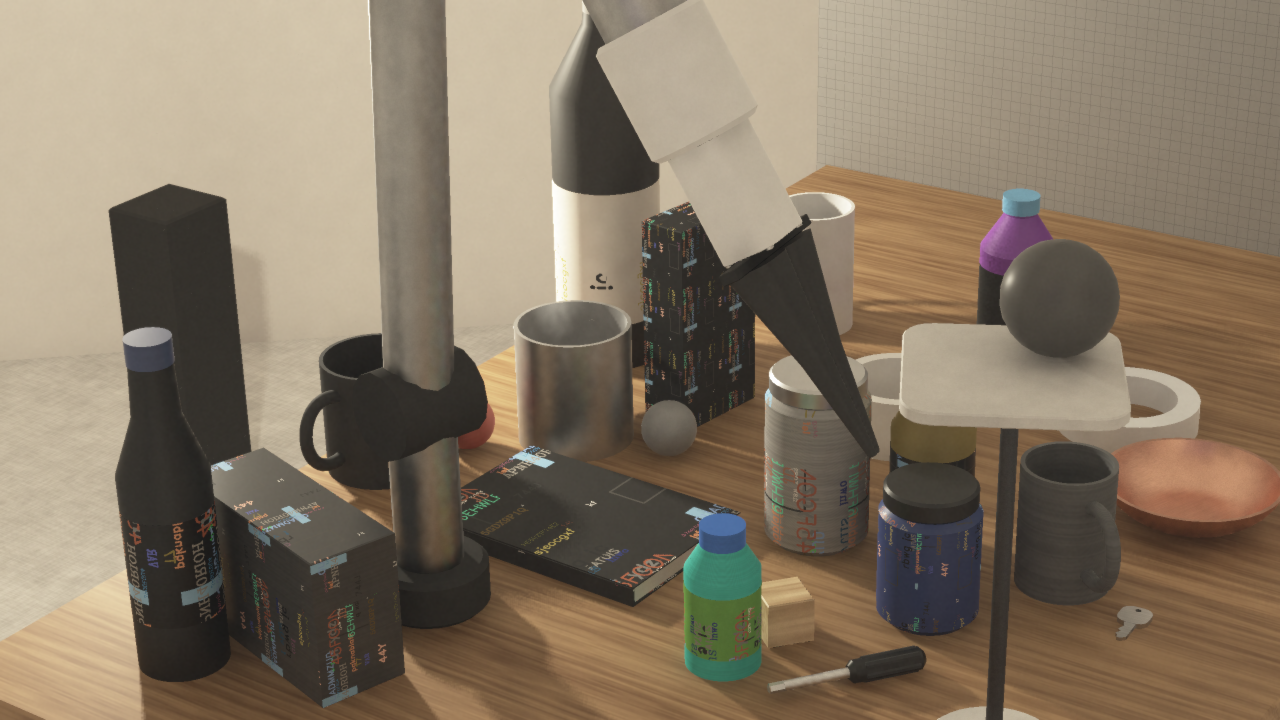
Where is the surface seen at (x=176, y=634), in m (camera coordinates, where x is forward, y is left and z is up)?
(1.479, 0.297, -0.176)

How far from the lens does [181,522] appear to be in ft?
4.755

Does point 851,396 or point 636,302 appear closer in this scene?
point 851,396

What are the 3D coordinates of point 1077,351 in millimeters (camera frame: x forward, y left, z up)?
(1288, -244, 5)

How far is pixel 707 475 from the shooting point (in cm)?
174.3

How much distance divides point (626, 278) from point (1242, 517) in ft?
1.782

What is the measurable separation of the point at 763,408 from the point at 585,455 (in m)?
0.166

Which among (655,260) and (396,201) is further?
(655,260)

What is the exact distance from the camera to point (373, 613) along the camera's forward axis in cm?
146.4

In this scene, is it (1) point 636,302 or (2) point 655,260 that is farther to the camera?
(1) point 636,302

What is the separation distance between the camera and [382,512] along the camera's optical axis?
1.700 m

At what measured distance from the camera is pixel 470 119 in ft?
13.182

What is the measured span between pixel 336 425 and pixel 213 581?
0.262 metres

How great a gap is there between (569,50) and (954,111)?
0.551 meters

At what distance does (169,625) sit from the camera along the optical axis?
1476mm

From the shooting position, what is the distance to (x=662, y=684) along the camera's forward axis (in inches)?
58.30

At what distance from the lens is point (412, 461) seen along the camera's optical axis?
151.1cm
